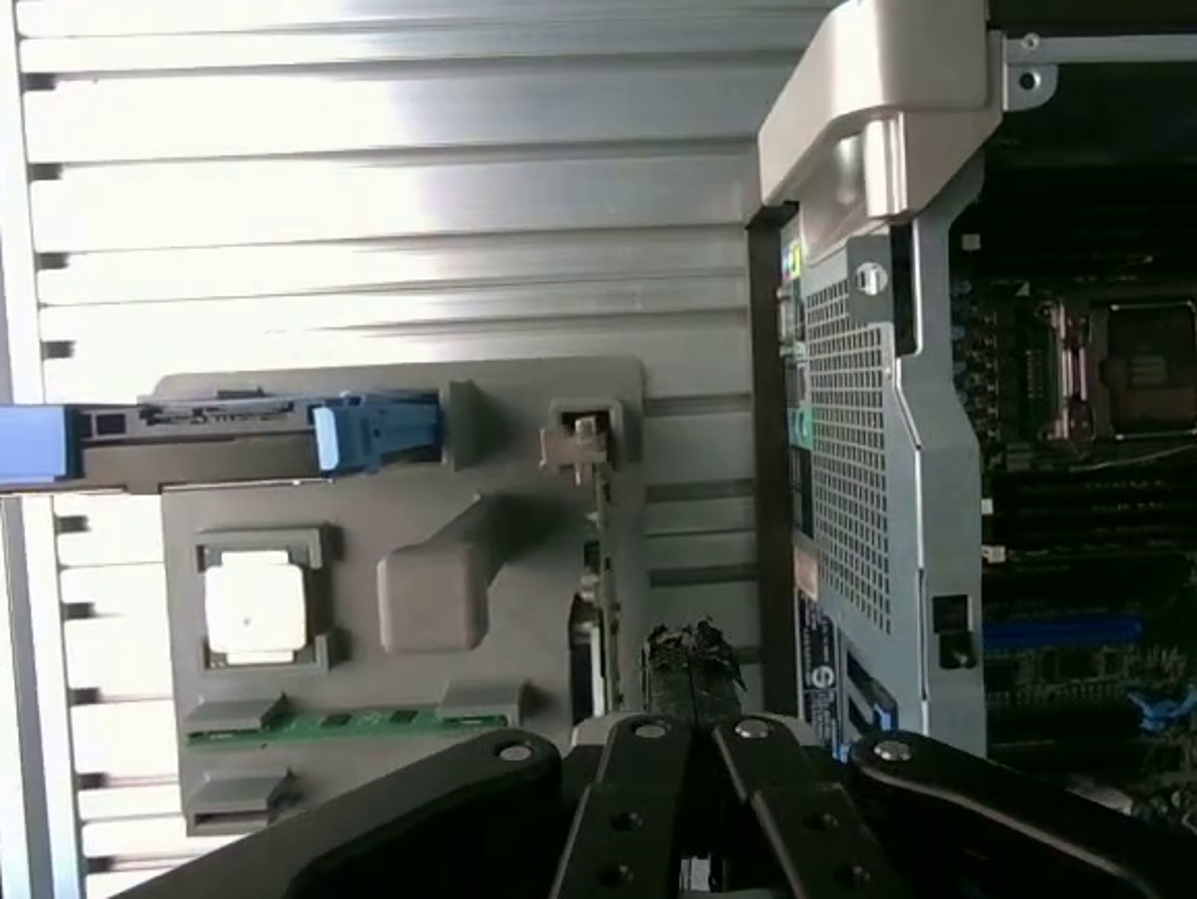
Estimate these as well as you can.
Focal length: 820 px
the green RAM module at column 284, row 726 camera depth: 35.5 centimetres.
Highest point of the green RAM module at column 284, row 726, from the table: 3.2 centimetres.
